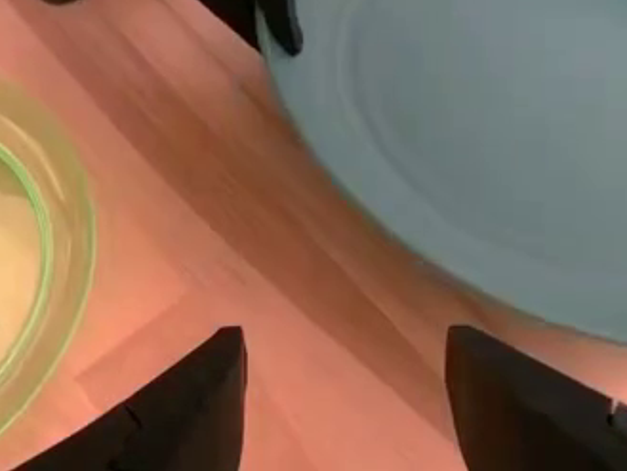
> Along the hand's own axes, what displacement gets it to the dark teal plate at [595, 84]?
11.3 cm right; 2.7 cm up; 16.8 cm forward.
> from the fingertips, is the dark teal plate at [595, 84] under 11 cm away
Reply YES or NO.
NO.
